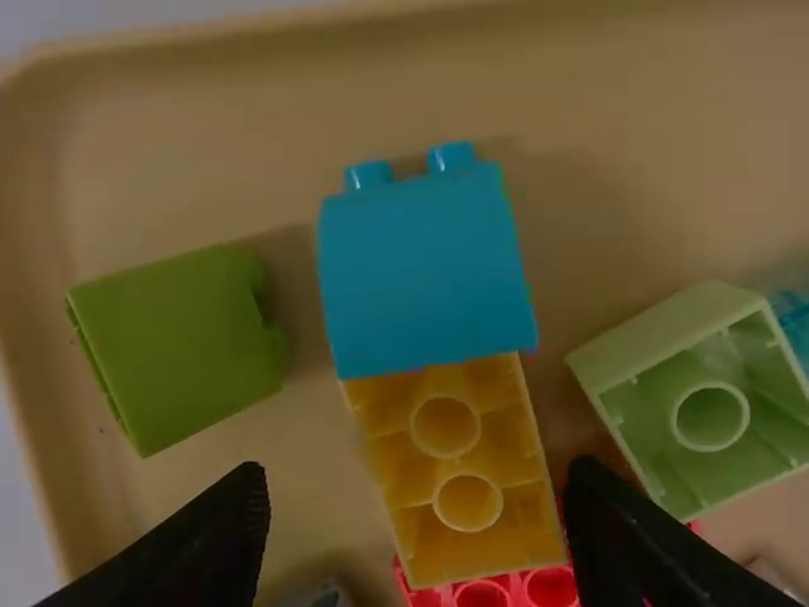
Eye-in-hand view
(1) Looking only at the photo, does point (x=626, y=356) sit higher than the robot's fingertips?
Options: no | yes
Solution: yes
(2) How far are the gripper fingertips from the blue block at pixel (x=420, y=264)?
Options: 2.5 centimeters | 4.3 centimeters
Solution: 4.3 centimeters
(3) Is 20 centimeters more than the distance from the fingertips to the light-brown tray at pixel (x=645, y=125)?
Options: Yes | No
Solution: Yes
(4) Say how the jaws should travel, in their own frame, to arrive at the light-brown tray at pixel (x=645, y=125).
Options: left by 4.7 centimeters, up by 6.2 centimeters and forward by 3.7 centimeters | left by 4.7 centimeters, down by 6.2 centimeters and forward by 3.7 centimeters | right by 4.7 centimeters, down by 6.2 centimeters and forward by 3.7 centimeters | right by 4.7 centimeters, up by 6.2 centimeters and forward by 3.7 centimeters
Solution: right by 4.7 centimeters, up by 6.2 centimeters and forward by 3.7 centimeters
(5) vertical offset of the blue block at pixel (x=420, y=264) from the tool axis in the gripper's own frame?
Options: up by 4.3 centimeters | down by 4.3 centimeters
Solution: up by 4.3 centimeters
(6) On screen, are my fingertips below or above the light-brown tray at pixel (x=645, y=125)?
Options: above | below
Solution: below
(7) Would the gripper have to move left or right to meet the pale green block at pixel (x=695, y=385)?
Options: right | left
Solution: right
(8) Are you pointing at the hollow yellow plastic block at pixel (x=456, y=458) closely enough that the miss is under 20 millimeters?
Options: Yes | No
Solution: Yes
